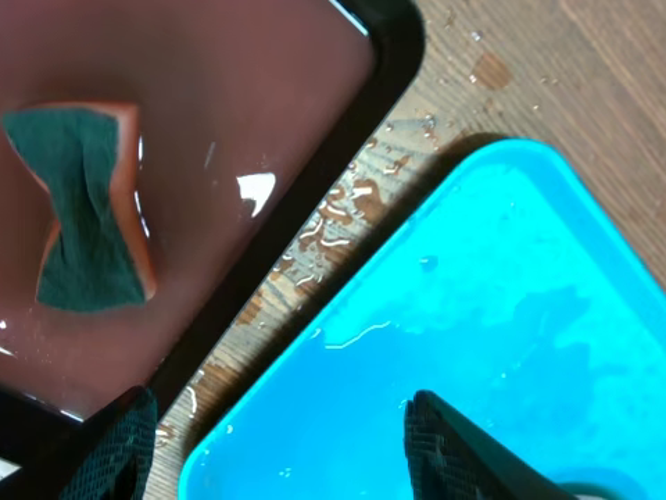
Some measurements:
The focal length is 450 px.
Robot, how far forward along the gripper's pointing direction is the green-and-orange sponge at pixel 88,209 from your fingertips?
Roughly 112 mm.
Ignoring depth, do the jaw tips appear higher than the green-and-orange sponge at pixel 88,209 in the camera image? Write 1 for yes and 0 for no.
0.
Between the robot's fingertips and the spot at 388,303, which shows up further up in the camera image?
The spot at 388,303.
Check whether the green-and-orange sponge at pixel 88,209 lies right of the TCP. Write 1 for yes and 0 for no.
0
